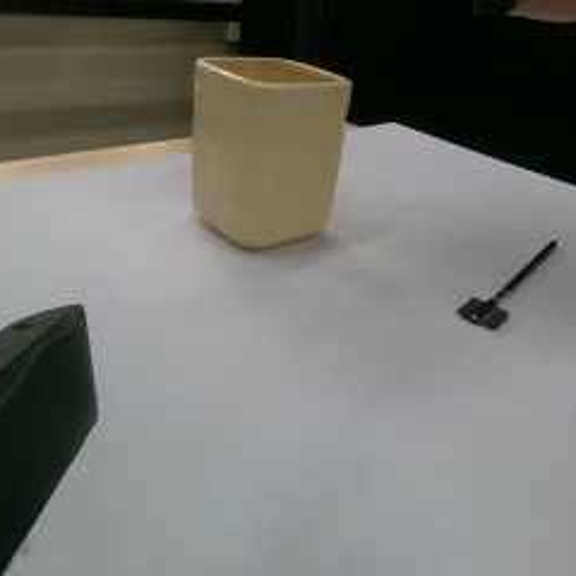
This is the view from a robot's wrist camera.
- the cream square cup physical width: 9.8 centimetres
- the cream square cup distance from viewpoint: 31.2 centimetres
- the small black applicator depth value: 34.7 centimetres
